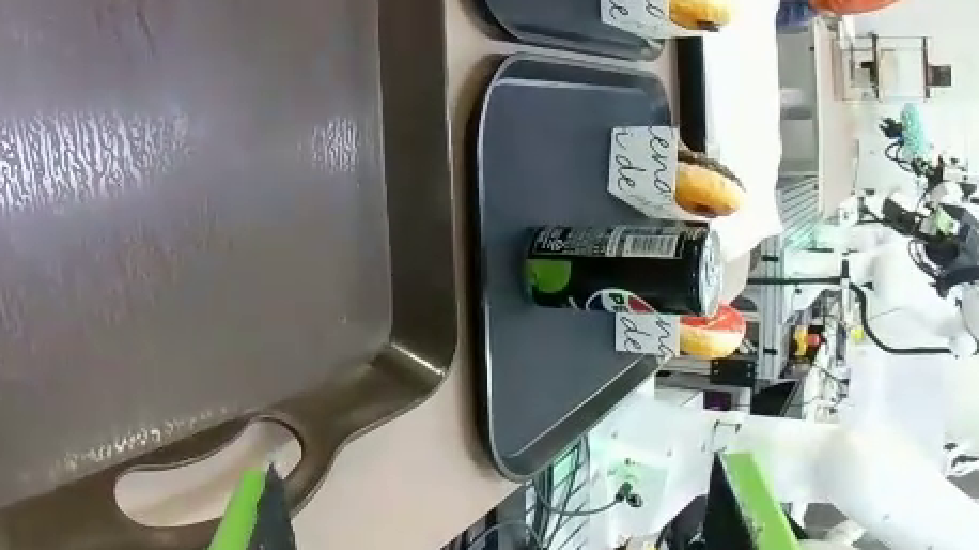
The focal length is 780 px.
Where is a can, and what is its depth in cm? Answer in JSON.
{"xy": [663, 266], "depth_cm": 43.2}
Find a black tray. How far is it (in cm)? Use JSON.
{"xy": [554, 373], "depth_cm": 51.9}
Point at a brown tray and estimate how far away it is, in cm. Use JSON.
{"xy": [116, 167], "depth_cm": 23.9}
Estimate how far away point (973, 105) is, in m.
3.570
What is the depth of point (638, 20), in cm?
58.4
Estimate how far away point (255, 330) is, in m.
0.294
